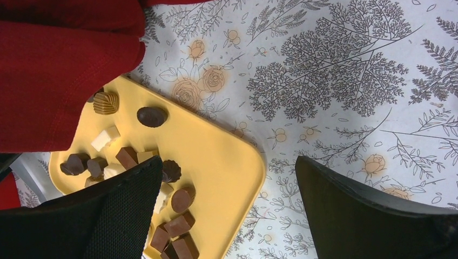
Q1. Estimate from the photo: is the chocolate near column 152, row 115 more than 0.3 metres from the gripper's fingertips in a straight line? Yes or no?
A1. No.

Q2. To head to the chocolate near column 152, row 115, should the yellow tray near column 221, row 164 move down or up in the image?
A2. Up.

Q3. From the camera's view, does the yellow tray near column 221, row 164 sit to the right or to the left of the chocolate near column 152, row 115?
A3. Right.

